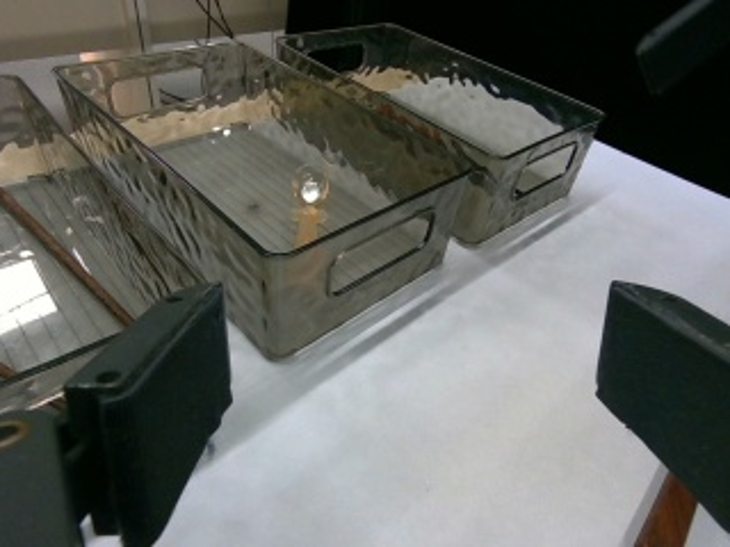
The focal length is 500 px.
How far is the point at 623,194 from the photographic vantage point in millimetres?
457

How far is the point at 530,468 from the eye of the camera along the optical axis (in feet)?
0.78

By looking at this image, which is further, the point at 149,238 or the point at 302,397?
the point at 302,397

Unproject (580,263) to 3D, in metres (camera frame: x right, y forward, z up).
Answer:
(0.163, 0.370, 0.008)

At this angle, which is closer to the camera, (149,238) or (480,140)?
(149,238)

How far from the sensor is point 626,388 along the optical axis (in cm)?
8.9

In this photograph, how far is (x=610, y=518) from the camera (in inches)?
8.79

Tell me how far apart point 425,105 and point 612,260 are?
0.876 ft

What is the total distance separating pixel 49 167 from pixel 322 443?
28.5 centimetres

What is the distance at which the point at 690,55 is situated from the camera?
0.712 feet

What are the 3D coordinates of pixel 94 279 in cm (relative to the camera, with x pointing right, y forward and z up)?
(-15.9, 29.3, -0.3)

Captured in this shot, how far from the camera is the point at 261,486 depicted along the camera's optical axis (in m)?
0.22

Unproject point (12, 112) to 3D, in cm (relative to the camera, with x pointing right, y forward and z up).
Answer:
(-23.8, 33.7, 10.9)

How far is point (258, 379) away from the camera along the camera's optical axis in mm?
262

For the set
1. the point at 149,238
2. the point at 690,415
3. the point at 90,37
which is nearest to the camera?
the point at 690,415

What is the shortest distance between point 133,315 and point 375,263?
0.15 metres

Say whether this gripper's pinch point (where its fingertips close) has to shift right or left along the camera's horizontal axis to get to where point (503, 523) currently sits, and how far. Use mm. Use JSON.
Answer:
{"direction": "right", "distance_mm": 49}

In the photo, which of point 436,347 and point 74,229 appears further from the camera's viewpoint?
point 74,229

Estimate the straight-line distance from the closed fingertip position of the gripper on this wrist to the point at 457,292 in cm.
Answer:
22.3

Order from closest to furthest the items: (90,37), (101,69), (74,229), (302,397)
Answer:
(302,397) < (74,229) < (101,69) < (90,37)

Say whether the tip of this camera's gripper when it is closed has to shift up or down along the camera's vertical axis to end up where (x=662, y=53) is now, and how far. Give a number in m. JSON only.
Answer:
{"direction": "up", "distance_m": 0.106}

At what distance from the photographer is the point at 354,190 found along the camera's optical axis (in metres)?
0.40

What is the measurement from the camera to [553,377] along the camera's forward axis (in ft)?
0.93

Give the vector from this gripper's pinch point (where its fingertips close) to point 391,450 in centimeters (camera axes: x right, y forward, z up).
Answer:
(0.1, 12.5, -7.8)

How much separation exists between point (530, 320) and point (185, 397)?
0.900 ft

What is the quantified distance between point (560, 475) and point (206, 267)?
21.4cm

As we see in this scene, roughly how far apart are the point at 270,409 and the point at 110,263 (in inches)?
5.70
